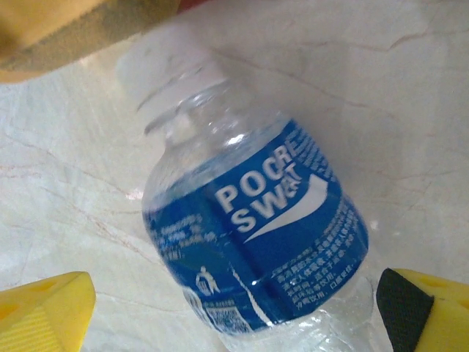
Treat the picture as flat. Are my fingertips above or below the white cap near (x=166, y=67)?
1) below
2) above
1) below
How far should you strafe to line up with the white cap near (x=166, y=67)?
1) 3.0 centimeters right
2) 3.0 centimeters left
2) 3.0 centimeters left
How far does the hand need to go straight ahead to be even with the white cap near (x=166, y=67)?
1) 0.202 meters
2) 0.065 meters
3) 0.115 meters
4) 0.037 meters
2) 0.065 meters
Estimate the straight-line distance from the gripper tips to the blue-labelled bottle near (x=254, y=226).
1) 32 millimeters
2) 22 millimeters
1) 32 millimeters
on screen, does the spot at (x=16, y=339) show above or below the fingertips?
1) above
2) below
2) below
